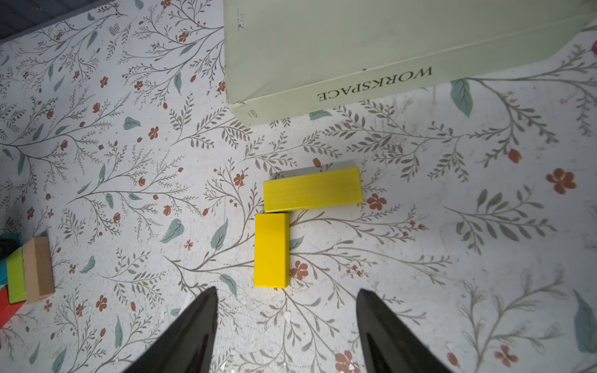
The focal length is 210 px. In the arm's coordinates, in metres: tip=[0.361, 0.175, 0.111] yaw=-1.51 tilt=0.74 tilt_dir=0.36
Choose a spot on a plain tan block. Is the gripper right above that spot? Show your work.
Plain tan block: pixel (42, 267)
Where the gripper would land: (319, 271)
Offset right in the image ≈ -0.360 m
Offset up in the image ≈ -0.009 m
Image right, in the arm's axes = (cos(yaw), sin(yaw)) = (cos(-1.51), sin(-1.51)) = (0.061, -0.998)
Image up, in the arm's axes = (-sin(yaw), cos(yaw)) = (0.998, 0.061)
Move = offset right · image right + offset up · image up = -0.360 · (0.061, -0.998) + (-0.009) · (0.998, 0.061) = (-0.031, 0.359) m
New position = tip + move = (0.361, 0.175) + (-0.031, 0.359) = (0.330, 0.534) m
Length of the move = √((-0.031)² + 0.359²) = 0.360 m
Lined up (within 0.02 m)? 0.360 ≥ 0.02, so no
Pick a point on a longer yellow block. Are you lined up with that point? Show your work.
Longer yellow block: pixel (332, 188)
Where the gripper would land: (319, 271)
Offset right in the image ≈ 0.016 m
Offset up in the image ≈ 0.067 m
Image right, in the arm's axes = (cos(yaw), sin(yaw)) = (cos(-1.51), sin(-1.51)) = (0.061, -0.998)
Image up, in the arm's axes = (-sin(yaw), cos(yaw)) = (0.998, 0.061)
Move = offset right · image right + offset up · image up = 0.016 · (0.061, -0.998) + 0.067 · (0.998, 0.061) = (0.068, -0.012) m
New position = tip + move = (0.361, 0.175) + (0.068, -0.012) = (0.429, 0.163) m
Length of the move = √(0.068² + (-0.012)²) = 0.069 m
Lined up (within 0.02 m)? 0.069 ≥ 0.02, so no
